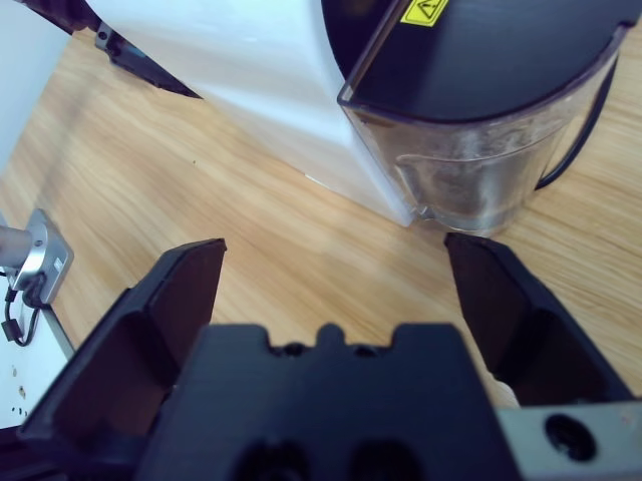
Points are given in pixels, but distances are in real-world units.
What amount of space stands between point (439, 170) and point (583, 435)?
0.332ft

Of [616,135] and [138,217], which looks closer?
[616,135]

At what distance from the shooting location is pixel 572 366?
6.4 cm

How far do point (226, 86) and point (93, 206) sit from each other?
449 millimetres

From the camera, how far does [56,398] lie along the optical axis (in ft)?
0.170

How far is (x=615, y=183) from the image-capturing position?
0.203 metres

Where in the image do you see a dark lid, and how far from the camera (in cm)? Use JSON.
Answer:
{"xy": [483, 50], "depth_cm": 8.7}

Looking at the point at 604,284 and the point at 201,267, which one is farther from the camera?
the point at 604,284

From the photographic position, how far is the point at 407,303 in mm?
250

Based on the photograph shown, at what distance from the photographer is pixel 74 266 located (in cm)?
46.8

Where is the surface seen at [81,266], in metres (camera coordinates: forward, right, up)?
(0.461, -0.387, -0.018)

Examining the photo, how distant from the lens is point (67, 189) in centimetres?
52.2

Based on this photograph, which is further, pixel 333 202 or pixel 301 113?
pixel 333 202

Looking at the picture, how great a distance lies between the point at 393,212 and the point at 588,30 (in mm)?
153

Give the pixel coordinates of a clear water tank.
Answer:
(483, 180)

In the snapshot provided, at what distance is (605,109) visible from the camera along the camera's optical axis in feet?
0.696

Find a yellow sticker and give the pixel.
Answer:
(424,9)

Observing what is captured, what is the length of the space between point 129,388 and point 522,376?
101mm

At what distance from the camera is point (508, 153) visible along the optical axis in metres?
0.102

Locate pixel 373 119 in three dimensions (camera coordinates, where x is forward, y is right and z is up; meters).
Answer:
(0.104, 0.015, 0.047)
